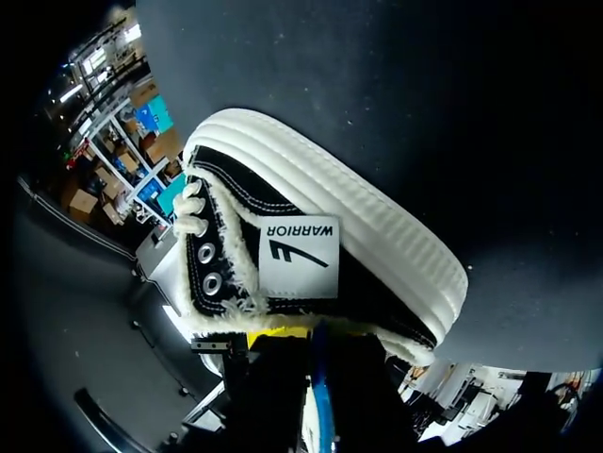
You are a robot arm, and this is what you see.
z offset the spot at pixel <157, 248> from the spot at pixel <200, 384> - 57.7 cm.
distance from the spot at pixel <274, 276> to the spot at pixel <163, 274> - 386.3 cm.
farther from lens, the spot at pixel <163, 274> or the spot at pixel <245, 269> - The spot at pixel <163, 274>.
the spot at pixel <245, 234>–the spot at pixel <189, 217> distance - 4.4 cm.
